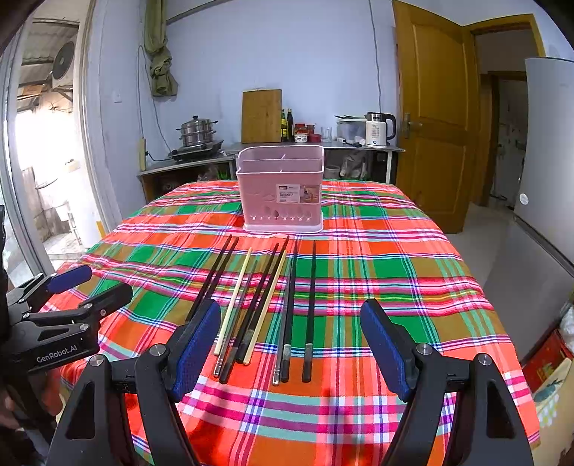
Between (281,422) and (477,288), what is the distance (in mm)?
301

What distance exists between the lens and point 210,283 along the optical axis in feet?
0.968

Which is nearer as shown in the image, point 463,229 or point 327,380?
point 327,380

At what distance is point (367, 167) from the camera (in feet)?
5.761

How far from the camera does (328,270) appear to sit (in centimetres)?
30.8

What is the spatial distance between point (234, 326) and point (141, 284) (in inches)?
6.79

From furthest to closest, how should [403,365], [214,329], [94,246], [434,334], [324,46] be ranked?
[324,46] > [94,246] > [434,334] > [214,329] > [403,365]

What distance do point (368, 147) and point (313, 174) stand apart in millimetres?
1189

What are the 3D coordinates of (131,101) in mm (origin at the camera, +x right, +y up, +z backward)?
(-1088, 944, -1150)

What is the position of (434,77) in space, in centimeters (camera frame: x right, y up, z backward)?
(108.3, 117.0, -114.9)

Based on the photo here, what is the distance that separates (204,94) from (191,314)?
6.304 feet

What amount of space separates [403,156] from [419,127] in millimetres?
272

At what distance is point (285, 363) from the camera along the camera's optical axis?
185 mm

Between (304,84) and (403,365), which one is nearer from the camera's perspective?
(403,365)

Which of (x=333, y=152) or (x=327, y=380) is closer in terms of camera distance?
(x=327, y=380)

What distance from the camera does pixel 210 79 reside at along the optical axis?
152.3 centimetres

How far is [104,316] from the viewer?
0.405 feet

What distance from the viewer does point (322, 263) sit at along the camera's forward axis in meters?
0.322

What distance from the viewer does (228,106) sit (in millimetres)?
1646

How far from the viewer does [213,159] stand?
1374 mm

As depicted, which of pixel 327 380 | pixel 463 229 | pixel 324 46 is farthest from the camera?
pixel 463 229

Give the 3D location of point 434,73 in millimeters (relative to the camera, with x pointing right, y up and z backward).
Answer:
(1086, 1205, -1129)

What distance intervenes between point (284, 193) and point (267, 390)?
0.977 feet
